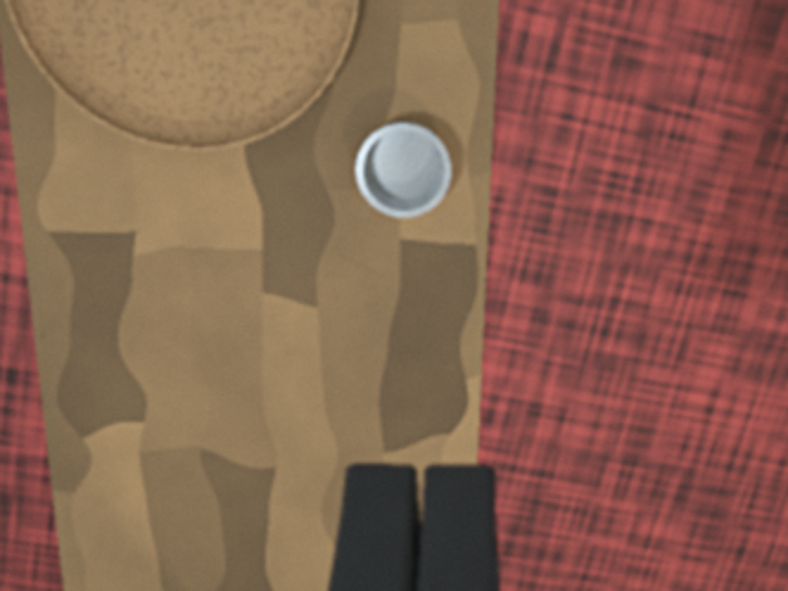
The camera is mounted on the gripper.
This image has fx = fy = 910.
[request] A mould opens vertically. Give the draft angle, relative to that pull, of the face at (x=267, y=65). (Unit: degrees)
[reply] 90
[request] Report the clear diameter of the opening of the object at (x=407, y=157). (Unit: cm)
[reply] 3.9
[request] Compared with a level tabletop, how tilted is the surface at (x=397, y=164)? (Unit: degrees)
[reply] 0
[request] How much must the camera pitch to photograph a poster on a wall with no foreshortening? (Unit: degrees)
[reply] 72
